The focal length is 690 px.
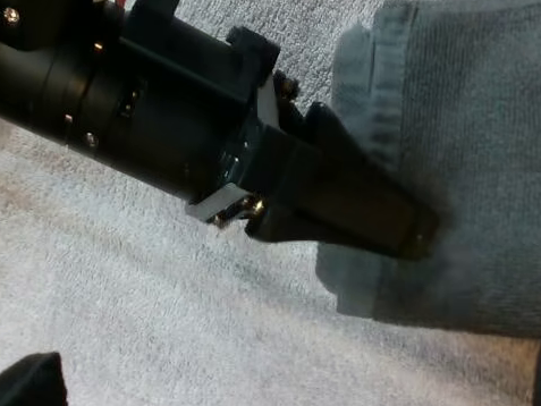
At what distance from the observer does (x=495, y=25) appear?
1.036ft

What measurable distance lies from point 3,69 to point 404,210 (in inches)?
5.62

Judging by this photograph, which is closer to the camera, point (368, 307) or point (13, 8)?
point (13, 8)

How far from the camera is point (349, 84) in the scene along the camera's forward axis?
1.116 ft

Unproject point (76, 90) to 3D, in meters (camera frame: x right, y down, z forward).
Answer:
(-0.060, -0.035, 0.216)

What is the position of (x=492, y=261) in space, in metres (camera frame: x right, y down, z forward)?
(0.093, 0.025, 0.292)

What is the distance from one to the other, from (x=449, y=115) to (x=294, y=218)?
11.4 cm

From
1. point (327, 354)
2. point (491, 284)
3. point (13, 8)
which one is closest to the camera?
point (13, 8)

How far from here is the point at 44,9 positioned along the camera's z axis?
0.643 ft

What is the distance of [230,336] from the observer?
35.9cm

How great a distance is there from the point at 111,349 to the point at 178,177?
191 mm

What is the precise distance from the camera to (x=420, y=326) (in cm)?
31.5

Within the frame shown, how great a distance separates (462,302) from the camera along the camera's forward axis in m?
0.299

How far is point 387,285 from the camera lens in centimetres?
31.1

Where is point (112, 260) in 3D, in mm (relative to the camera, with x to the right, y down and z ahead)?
(-92, 33, 400)

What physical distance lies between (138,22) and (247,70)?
0.037 metres

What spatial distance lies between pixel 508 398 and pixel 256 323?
0.125m

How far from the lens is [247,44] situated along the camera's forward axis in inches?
9.19

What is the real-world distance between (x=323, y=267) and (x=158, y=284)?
0.104 meters

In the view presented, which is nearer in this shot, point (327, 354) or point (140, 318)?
point (327, 354)

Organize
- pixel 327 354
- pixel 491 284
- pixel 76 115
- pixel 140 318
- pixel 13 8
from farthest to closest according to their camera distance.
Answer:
pixel 140 318, pixel 327 354, pixel 491 284, pixel 76 115, pixel 13 8

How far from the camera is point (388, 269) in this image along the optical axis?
308 mm

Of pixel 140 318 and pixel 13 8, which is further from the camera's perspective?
pixel 140 318
